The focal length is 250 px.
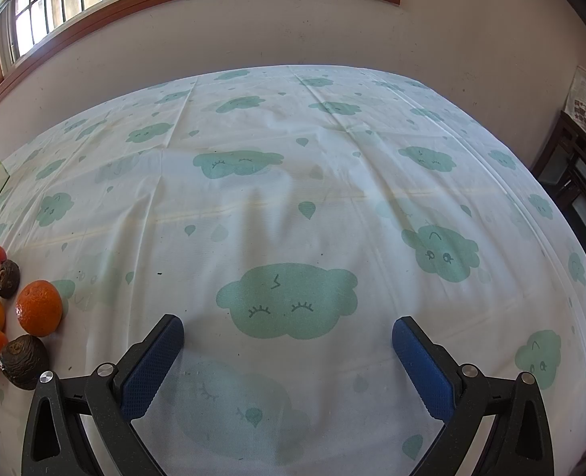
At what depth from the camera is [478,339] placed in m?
0.10

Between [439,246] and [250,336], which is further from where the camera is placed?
[439,246]

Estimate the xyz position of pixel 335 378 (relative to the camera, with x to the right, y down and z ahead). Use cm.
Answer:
(1.9, 6.3, 9.7)

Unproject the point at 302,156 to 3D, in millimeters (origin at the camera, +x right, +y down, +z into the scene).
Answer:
(8, -68, 198)

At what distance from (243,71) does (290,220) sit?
0.41m

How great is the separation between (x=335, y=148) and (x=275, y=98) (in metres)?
0.15

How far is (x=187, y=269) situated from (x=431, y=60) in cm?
97.0

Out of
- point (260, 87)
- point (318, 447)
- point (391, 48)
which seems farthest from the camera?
point (391, 48)

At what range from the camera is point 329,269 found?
133 mm

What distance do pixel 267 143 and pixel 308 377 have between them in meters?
0.19

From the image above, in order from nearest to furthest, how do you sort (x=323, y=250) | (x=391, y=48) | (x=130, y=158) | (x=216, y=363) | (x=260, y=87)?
(x=216, y=363), (x=323, y=250), (x=130, y=158), (x=260, y=87), (x=391, y=48)

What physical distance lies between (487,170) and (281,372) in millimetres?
300

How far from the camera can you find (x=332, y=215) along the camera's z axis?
157 millimetres

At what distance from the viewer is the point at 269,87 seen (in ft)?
1.06

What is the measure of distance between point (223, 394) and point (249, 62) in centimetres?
74.4

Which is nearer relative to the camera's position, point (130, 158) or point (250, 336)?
point (250, 336)

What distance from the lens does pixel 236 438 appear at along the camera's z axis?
0.08m

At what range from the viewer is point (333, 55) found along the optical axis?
0.58 m

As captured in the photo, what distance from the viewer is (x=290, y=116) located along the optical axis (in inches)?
9.89

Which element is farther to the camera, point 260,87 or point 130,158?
point 260,87

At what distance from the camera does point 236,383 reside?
9.4 cm

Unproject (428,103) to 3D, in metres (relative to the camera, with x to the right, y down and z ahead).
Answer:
(0.239, -0.238, 0.339)

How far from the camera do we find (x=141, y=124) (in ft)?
0.85
